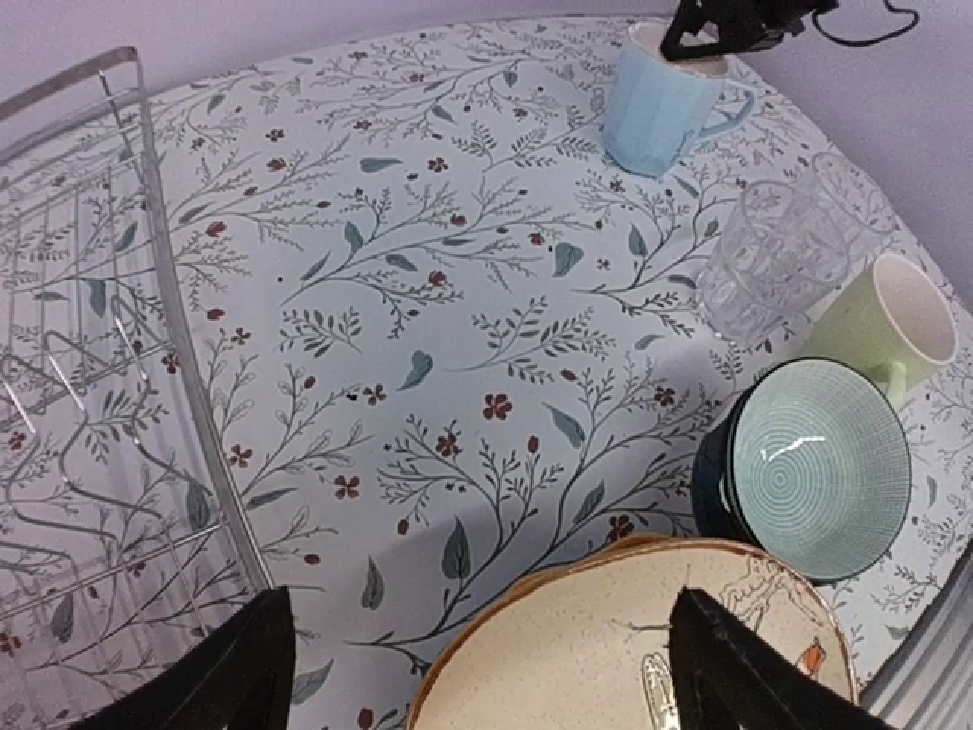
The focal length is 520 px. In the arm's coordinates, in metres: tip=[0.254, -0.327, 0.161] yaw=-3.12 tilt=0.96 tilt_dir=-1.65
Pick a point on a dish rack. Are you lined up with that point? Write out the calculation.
Dish rack: pixel (91, 350)
Where the gripper would land if lowered straight down: (440, 620)
Offset right in the picture ≈ -0.234 m
Offset up in the picture ≈ 0.138 m
Picture right, in the arm's axes = (cos(yaw), sin(yaw)) = (cos(-3.12), sin(-3.12)) = (-1.000, -0.022)
Picture up, in the arm's axes = (-sin(yaw), cos(yaw)) = (0.022, -1.000)
Move = offset right × picture right + offset up × picture up = -0.234 × (-1.000, -0.022) + 0.138 × (0.022, -1.000) = (0.237, -0.133) m
Target = tip + move = (0.254, -0.327) + (0.237, -0.133) = (0.491, -0.460) m
Length of the move = √(0.237² + (-0.133)²) = 0.272 m
Lined up (within 0.02 m)? 0.272 ≥ 0.02, so no
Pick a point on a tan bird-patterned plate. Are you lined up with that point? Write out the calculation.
Tan bird-patterned plate: pixel (639, 647)
Where the gripper would land if lowered straight down: (440, 620)
Offset right in the picture ≈ 0.076 m
Offset up in the picture ≈ -0.015 m
Picture right, in the arm's axes = (cos(yaw), sin(yaw)) = (cos(-3.12), sin(-3.12)) = (-1.000, -0.022)
Picture up, in the arm's axes = (-sin(yaw), cos(yaw)) = (0.022, -1.000)
Move = offset right × picture right + offset up × picture up = 0.076 × (-1.000, -0.022) + (-0.015) × (0.022, -1.000) = (-0.076, 0.013) m
Target = tip + move = (0.254, -0.327) + (-0.076, 0.013) = (0.178, -0.314) m
Length of the move = √((-0.076)² + 0.013²) = 0.077 m
Lined up (within 0.02 m)? 0.077 ≥ 0.02, so no
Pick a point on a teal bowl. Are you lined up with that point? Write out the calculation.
Teal bowl: pixel (814, 464)
Where the gripper would land if lowered straight down: (440, 620)
Offset right in the picture ≈ 0.195 m
Offset up in the picture ≈ 0.064 m
Picture right, in the arm's axes = (cos(yaw), sin(yaw)) = (cos(-3.12), sin(-3.12)) = (-1.000, -0.022)
Picture up, in the arm's axes = (-sin(yaw), cos(yaw)) = (0.022, -1.000)
Move = offset right × picture right + offset up × picture up = 0.195 × (-1.000, -0.022) + 0.064 × (0.022, -1.000) = (-0.194, -0.068) m
Target = tip + move = (0.254, -0.327) + (-0.194, -0.068) = (0.060, -0.395) m
Length of the move = √((-0.194)² + (-0.068)²) = 0.206 m
Lined up (within 0.02 m)? 0.206 ≥ 0.02, so no
